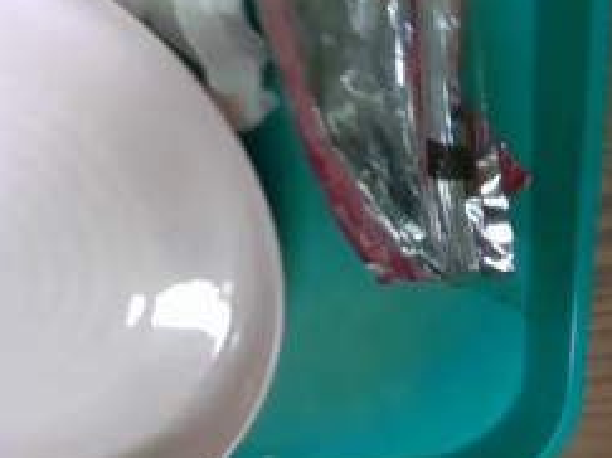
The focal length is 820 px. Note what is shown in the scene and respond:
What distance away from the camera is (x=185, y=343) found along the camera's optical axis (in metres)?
0.249

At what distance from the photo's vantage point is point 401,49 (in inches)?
6.23

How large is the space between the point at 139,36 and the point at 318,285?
3.46 inches

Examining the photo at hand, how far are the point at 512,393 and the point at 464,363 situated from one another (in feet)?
0.064

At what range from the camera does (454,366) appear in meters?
0.252

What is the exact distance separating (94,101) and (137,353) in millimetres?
76

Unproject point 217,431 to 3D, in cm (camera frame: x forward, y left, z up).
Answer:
(24.7, 2.5, -6.0)

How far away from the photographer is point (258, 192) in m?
0.208

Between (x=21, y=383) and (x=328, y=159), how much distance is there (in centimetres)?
13.4

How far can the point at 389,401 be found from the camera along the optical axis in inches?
10.18

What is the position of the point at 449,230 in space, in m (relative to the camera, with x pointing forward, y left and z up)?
(0.182, -0.033, 0.000)

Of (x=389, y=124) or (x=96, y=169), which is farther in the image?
(x=96, y=169)

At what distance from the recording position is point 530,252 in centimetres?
23.4

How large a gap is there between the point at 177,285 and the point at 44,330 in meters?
0.042

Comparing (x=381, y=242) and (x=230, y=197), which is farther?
(x=230, y=197)

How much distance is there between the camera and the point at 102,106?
221 mm

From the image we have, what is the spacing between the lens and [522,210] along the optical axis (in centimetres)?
23.0

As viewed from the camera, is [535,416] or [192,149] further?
[535,416]

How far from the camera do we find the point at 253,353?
0.239 metres

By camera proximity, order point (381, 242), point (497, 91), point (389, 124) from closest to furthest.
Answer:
point (389, 124)
point (381, 242)
point (497, 91)

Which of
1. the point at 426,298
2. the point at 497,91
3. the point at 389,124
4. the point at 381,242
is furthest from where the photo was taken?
the point at 426,298

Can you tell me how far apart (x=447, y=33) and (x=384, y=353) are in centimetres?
12.4

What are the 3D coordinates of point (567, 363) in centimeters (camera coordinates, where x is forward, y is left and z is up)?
(23.4, -7.8, -4.0)
